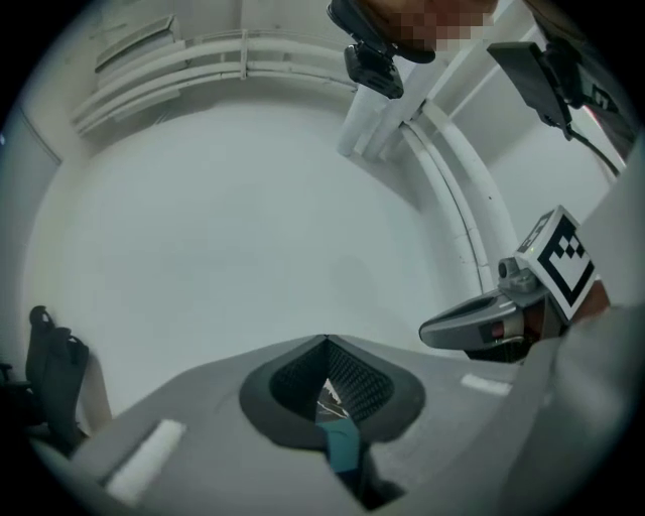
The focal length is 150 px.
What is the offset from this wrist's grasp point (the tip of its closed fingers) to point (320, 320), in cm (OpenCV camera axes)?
(-2.1, 20.1, 47.3)

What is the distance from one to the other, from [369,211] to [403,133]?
1.817 feet

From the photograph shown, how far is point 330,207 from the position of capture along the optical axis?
2.463 feet

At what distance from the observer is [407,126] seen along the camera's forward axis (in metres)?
0.655

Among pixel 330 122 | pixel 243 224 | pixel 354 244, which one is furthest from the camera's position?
pixel 330 122

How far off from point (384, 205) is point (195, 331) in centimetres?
113.1

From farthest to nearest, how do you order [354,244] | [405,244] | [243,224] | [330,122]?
[330,122]
[405,244]
[354,244]
[243,224]

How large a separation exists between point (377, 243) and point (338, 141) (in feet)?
2.390

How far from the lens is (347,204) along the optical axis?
78.4cm

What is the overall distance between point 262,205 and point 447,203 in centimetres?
85.9

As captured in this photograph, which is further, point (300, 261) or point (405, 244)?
point (405, 244)

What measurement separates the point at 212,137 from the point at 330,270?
3.741 feet

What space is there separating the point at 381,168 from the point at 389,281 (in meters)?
0.813

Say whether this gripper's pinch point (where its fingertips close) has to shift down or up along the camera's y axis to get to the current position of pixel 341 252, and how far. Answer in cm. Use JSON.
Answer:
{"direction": "up", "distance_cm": 7.9}

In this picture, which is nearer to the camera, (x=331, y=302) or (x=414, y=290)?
(x=331, y=302)

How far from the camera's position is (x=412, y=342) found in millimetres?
652

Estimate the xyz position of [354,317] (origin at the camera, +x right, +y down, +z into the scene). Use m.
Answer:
(0.128, 0.259, 0.620)

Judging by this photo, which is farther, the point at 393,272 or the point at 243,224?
the point at 393,272

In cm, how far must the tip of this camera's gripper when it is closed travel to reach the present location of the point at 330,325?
52.6

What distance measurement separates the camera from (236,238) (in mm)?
589

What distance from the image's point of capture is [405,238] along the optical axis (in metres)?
0.831

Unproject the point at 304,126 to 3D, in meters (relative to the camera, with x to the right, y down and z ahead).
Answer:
(-0.145, -0.979, 0.916)

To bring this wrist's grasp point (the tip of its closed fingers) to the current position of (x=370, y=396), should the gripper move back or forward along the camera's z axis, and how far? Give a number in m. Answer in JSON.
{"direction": "back", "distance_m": 0.051}

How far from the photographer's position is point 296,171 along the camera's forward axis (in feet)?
2.511

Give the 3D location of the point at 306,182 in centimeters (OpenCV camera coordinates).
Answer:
(-9.3, -40.2, 75.9)

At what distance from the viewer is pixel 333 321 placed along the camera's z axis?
594 mm

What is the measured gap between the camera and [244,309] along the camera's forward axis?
20.54 inches
